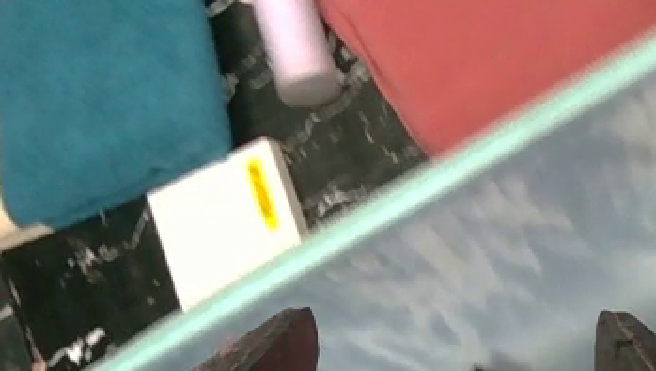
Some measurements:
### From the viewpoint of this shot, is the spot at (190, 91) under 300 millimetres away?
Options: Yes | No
No

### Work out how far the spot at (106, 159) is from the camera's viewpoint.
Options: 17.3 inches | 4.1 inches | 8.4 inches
17.3 inches

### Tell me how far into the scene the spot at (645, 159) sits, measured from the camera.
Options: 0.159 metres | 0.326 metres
0.326 metres

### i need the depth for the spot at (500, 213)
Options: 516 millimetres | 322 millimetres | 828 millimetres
322 millimetres

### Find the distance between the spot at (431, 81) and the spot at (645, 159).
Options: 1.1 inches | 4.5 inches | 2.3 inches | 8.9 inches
4.5 inches

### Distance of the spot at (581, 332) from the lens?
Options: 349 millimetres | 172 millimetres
349 millimetres

